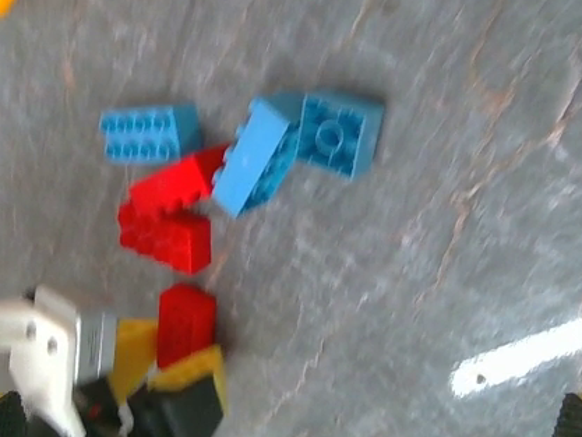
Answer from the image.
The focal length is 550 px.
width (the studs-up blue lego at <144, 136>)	3 cm
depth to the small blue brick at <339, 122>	25 cm
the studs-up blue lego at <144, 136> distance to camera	32 cm
